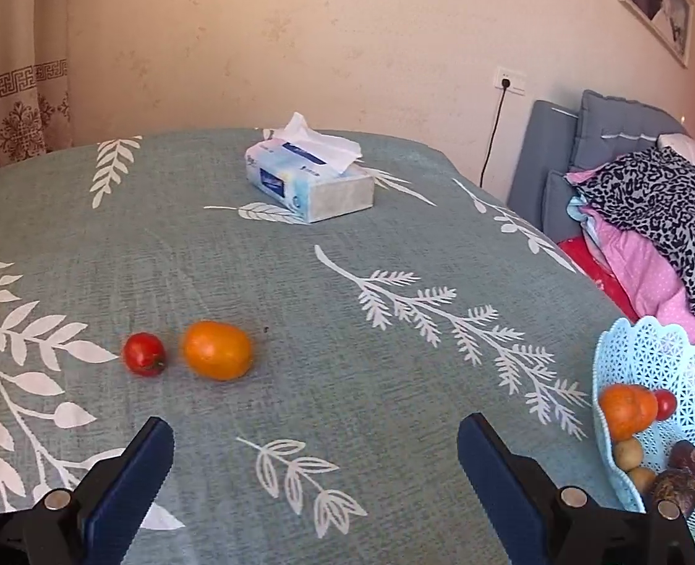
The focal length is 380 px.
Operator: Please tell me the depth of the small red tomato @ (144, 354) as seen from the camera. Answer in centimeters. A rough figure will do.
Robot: Maybe 20 cm.
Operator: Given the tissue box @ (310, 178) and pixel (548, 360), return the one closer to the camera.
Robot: Pixel (548, 360) is nearer the lens.
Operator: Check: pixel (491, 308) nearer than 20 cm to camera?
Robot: No
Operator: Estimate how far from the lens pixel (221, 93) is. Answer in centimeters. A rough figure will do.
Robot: Estimated at 102 cm.
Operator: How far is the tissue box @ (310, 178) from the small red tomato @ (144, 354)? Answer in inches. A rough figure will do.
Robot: Roughly 9 in.
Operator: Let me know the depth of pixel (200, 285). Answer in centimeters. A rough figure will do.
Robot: About 28 cm from the camera.
